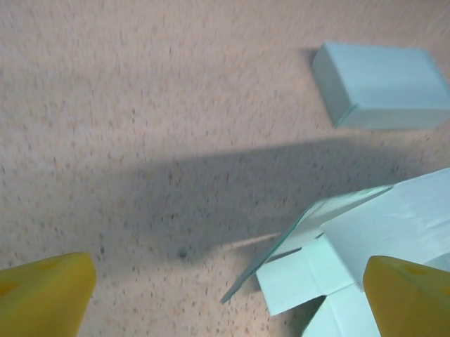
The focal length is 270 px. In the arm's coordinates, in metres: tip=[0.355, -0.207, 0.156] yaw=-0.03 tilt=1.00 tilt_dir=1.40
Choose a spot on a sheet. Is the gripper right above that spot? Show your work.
Sheet: pixel (333, 241)
Going straight down, the gripper lands at: (189, 297)
Gap right in the image ≈ 0.068 m
Gap up in the image ≈ 0.024 m
Image right, in the arm's axes = (cos(yaw), sin(yaw)) = (cos(-0.03), sin(-0.03)) = (1.000, -0.030)
Image up, in the arm's axes = (-sin(yaw), cos(yaw)) = (0.030, 1.000)
Move = gap right × image right + gap up × image up = 0.068 × (1.000, -0.030) + 0.024 × (0.030, 1.000) = (0.069, 0.022) m
Goal = tip + move = (0.355, -0.207) + (0.069, 0.022) = (0.424, -0.185) m
Length of the move = √(0.069² + 0.022²) = 0.072 m
Lined up (within 0.02 m)? 0.072 ≥ 0.02, so no
